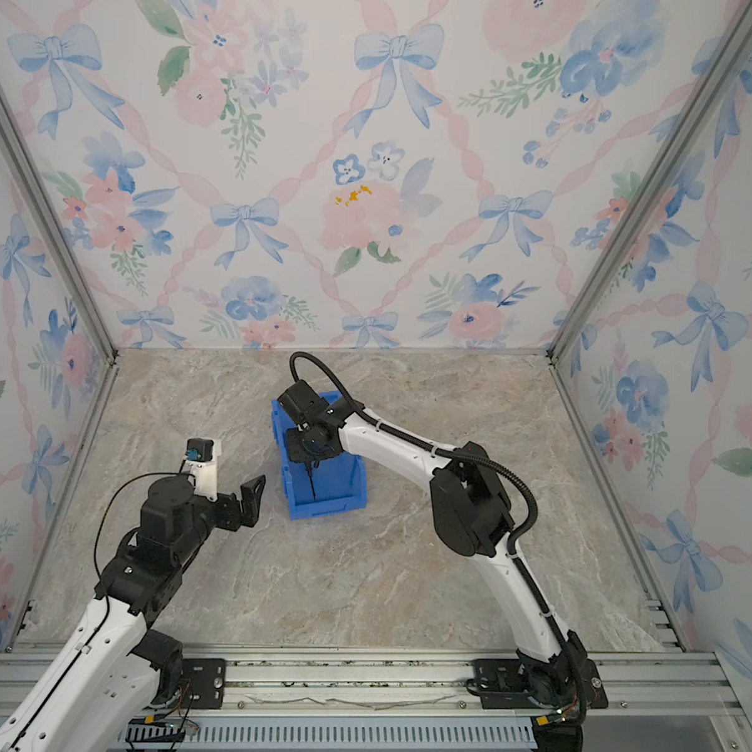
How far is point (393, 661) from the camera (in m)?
0.791
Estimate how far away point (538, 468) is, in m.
1.012
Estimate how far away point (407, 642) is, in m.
0.801
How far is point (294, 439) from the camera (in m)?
0.905
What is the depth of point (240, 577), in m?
0.867
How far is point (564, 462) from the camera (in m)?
1.018
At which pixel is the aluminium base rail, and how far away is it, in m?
(261, 683), 0.769 m
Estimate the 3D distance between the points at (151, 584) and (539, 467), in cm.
83.3
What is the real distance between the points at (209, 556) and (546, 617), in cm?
57.2
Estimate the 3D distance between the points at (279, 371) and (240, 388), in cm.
10.8
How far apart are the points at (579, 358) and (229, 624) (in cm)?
102.3
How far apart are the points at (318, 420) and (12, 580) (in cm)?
65.5
